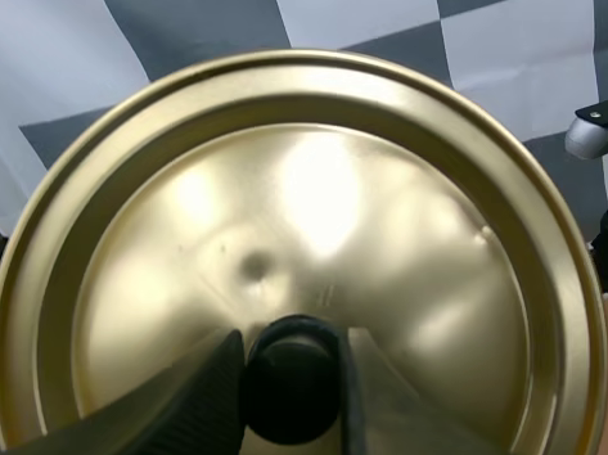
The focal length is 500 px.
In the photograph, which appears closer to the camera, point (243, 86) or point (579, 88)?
point (243, 86)

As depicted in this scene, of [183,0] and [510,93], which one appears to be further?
[510,93]

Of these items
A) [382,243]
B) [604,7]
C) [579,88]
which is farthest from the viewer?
[579,88]

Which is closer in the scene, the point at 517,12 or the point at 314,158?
the point at 314,158

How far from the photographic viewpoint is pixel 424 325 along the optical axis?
14.5cm

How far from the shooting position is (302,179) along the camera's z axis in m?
0.151

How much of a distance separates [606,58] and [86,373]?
57.3 cm

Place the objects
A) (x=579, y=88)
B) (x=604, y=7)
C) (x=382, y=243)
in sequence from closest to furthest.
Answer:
(x=382, y=243) < (x=604, y=7) < (x=579, y=88)

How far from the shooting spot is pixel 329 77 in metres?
0.148

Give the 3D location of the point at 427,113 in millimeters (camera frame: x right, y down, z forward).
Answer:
(37, -34, 145)

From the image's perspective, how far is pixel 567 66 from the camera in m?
0.518

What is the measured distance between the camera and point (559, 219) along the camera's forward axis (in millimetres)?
137

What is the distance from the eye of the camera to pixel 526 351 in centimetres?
14.3

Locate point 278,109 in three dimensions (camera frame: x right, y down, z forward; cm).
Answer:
(-0.8, -3.5, 15.1)

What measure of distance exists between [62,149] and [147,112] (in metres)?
0.458

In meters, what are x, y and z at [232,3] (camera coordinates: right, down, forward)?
(-0.070, -0.221, 0.494)

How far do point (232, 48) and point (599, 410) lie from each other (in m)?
0.471

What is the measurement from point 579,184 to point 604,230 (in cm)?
26.7

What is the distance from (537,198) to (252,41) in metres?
0.428

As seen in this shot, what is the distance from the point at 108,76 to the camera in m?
0.518

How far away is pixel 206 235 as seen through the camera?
0.153m

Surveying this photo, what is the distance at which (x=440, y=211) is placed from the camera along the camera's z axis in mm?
147

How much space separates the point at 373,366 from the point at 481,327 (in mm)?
61
